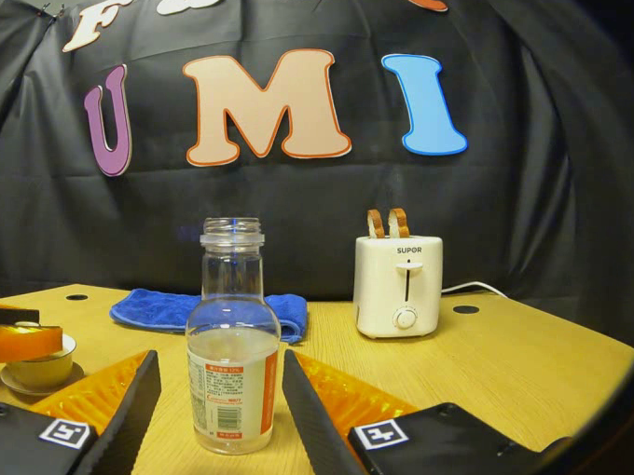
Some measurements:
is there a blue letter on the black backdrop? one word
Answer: Yes
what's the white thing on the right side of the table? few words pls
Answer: a toaster with bread
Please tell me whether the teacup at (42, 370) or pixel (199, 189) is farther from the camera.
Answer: Measured from the camera, the farther of the teacup at (42, 370) and pixel (199, 189) is pixel (199, 189).
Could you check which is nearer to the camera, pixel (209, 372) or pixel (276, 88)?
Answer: In this photo, of pixel (209, 372) and pixel (276, 88), the one closer to the camera is pixel (209, 372).
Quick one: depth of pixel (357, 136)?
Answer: The camera's distance to pixel (357, 136) comes out to 24 in.
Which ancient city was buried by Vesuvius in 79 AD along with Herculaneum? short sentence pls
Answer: Pompeii was buried along with Herculaneum.
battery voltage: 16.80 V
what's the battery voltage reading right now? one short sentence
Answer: The battery voltage is 16.80 V.
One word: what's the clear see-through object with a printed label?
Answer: Bottle
